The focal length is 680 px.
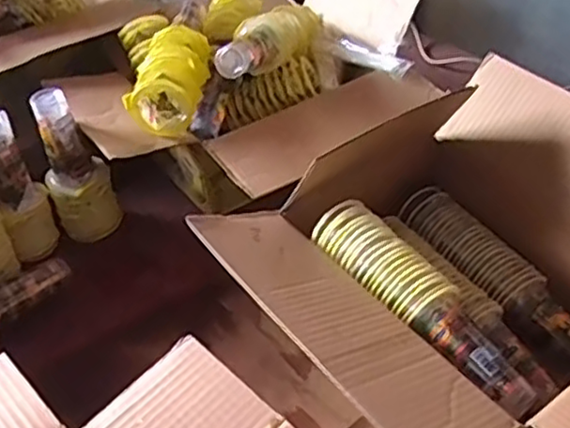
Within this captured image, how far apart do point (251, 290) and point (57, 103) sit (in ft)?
1.281

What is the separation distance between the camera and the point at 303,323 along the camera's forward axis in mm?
564

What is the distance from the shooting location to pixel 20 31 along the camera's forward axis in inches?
39.41

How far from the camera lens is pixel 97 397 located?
725 mm

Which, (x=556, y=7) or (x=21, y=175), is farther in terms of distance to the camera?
(x=556, y=7)

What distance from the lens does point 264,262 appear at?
62.3 cm

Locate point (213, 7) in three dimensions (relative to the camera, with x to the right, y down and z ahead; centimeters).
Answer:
(-10.7, -31.2, 102.5)

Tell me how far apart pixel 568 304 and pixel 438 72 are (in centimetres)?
58.9

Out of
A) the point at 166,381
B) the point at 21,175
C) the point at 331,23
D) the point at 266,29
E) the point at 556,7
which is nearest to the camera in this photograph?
the point at 166,381

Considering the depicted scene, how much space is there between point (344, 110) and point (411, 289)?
12.69 inches

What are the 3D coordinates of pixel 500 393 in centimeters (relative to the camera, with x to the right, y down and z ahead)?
(18.7, 15.6, 58.0)

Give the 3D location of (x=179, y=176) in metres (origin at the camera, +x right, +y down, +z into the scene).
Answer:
(-0.151, -0.053, 0.974)

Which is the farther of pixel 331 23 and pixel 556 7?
pixel 556 7

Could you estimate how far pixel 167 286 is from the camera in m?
0.827

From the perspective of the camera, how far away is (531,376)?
0.669 meters

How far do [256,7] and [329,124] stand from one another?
0.920 ft

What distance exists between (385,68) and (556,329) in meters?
0.434

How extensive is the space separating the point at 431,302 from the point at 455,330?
35mm

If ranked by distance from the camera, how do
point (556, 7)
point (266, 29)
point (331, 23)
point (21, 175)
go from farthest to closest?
point (556, 7)
point (331, 23)
point (266, 29)
point (21, 175)

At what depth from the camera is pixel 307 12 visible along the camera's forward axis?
3.551 feet

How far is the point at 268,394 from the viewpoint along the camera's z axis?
0.720m

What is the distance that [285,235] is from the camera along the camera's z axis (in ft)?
2.230

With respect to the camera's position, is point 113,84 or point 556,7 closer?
point 113,84
